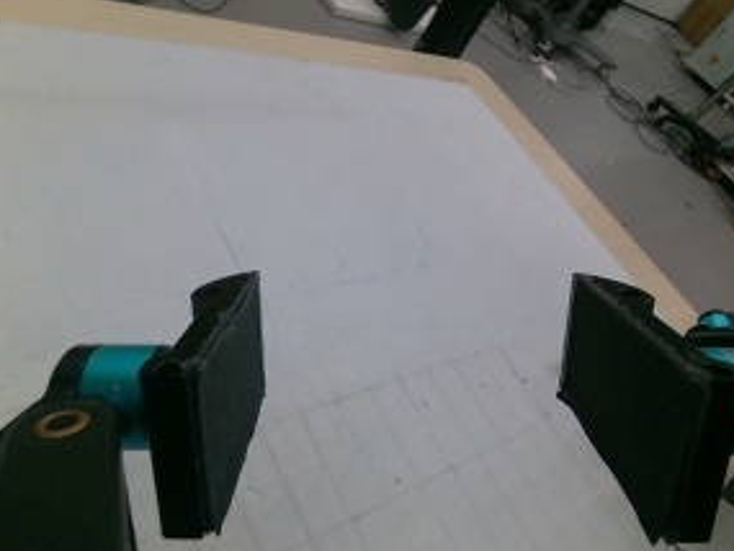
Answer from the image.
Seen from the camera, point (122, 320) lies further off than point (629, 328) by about 14.1 cm.
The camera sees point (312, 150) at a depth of 36.3 cm.
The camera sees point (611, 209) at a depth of 218.3 cm.
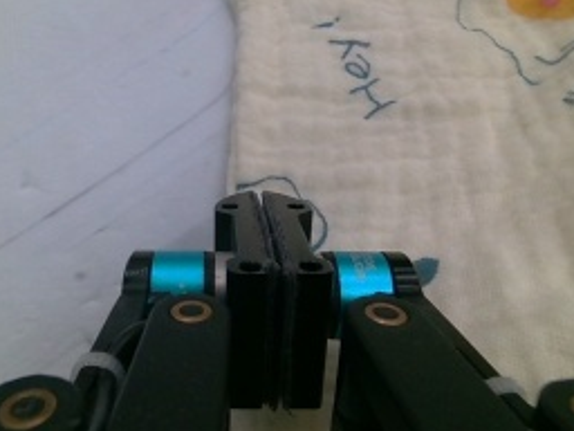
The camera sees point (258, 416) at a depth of 8.8 cm.
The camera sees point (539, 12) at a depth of 15.4 cm.
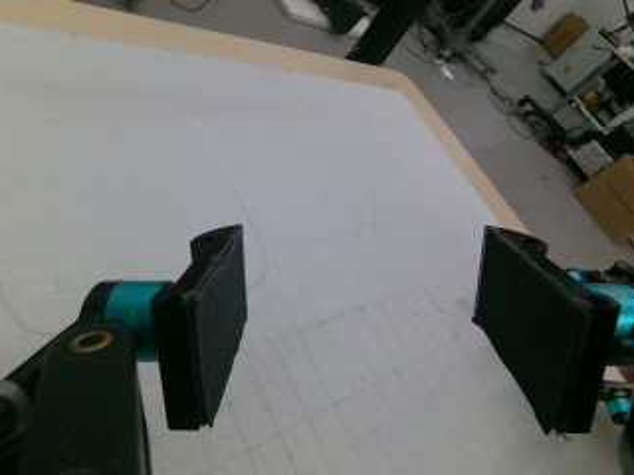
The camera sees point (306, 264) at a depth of 30.4 cm.
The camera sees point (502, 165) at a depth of 245.3 cm.
